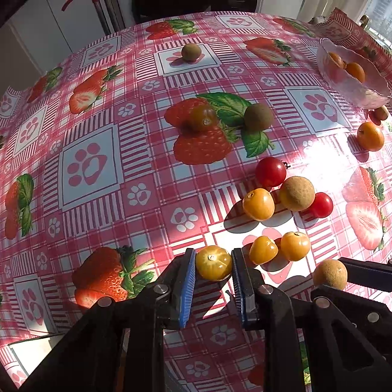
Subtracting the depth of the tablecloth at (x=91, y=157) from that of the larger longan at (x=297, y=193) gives -4 centimeters.
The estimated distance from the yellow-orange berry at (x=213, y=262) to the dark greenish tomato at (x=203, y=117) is 11 centimeters.
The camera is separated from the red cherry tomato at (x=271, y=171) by 12 centimeters.
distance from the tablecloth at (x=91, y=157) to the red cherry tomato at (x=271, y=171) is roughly 16 centimeters
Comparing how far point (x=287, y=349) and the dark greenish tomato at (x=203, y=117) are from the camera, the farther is the dark greenish tomato at (x=203, y=117).
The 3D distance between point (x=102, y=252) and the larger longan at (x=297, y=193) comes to 15 centimeters.
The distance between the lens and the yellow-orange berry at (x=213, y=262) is 11 centimeters.
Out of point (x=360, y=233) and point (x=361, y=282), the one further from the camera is point (x=360, y=233).
